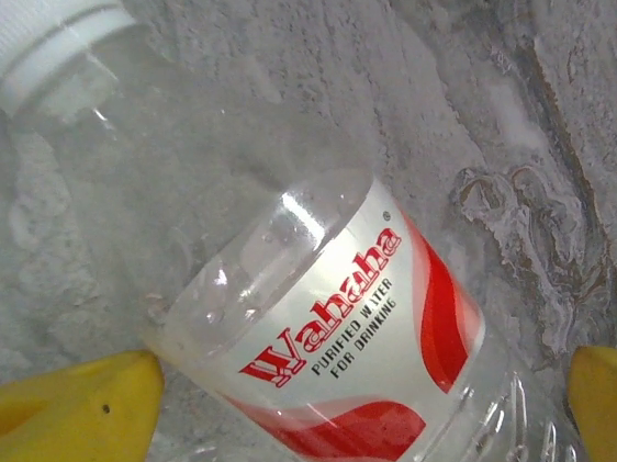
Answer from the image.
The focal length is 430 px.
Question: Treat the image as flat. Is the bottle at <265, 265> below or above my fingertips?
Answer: above

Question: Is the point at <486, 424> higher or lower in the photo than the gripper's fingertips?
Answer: lower

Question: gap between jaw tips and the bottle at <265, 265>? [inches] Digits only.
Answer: 1.3

